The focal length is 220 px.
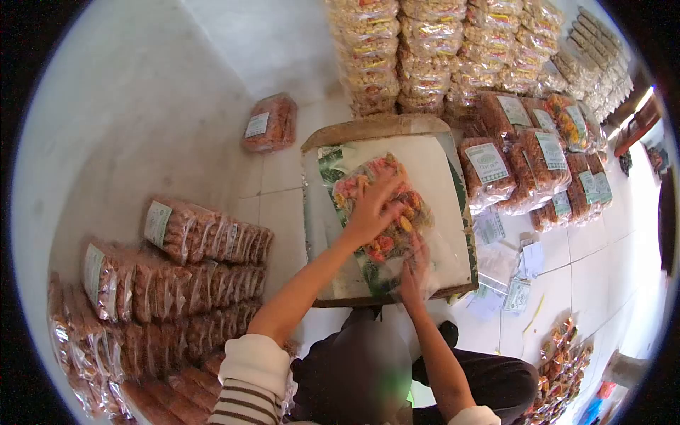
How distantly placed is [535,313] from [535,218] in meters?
0.341

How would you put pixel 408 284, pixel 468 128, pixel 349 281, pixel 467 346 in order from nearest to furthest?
pixel 408 284 → pixel 349 281 → pixel 467 346 → pixel 468 128

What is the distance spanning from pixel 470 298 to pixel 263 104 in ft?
3.363

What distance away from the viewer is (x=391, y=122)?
45.5 centimetres

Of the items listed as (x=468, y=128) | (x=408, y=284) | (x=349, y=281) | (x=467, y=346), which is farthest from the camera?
(x=468, y=128)

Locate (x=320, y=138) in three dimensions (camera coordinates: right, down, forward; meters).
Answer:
(-0.054, -0.198, 0.498)

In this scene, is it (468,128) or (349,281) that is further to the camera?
(468,128)

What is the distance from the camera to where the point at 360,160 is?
1.696ft

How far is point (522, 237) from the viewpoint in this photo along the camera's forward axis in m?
0.550

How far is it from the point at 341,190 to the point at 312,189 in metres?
0.089

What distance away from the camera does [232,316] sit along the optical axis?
51.0 cm

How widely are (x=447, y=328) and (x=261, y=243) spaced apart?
624 mm

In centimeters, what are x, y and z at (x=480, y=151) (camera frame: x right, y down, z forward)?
(34.5, -17.6, 44.8)

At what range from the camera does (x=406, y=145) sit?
19.62 inches

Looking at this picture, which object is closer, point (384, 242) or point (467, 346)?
point (384, 242)

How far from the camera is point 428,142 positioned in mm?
486

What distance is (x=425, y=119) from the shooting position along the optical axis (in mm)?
447

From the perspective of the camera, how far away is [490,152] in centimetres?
44.3

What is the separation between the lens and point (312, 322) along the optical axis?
62.7 cm

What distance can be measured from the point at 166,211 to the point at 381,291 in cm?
51.0

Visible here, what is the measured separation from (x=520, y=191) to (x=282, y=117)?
826mm

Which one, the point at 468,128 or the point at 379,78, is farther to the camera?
the point at 468,128

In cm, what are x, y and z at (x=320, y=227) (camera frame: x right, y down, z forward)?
(-5.2, 1.4, 49.8)
